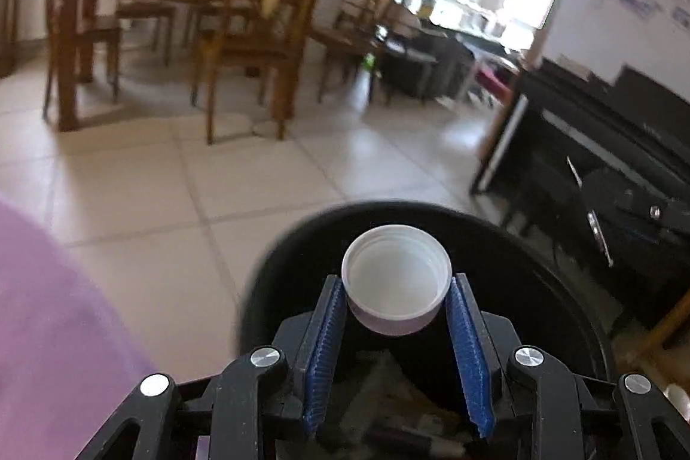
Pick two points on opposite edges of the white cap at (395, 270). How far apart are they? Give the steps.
Real size ≈ 3.6 cm
Endpoints: (382, 226), (414, 332)
Apparent size = √((414 − 382)² + (332 − 226)²) = 111 px
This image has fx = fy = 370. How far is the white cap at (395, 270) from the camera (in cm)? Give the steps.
Depth = focal length × real size / apparent size = 370 × 3.6 / 111 = 12.0 cm
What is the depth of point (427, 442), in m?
0.334
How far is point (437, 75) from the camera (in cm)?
283.6
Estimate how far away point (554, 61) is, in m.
1.509
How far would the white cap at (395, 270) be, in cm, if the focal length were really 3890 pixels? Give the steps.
Depth = focal length × real size / apparent size = 3890 × 3.6 / 111 = 126.2 cm
